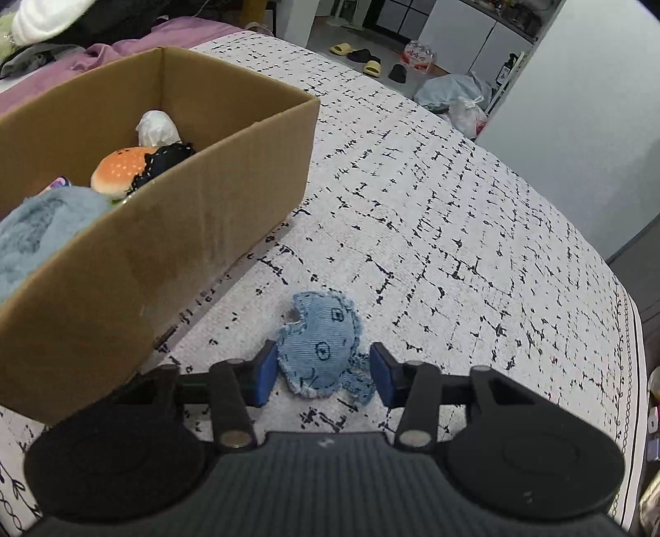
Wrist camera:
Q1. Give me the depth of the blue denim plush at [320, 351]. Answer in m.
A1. 0.16 metres

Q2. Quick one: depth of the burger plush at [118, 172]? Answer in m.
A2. 0.15 metres

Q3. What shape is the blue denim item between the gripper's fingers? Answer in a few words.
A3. Like a small fish

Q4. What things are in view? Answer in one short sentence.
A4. There is a cardboard box of soft items, a denim toy on a patterned tablecloth, a black gripper, and slippers and plastic bags on the floor behind.

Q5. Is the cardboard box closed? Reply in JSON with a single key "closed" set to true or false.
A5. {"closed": false}

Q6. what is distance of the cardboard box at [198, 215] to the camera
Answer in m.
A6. 0.11 metres

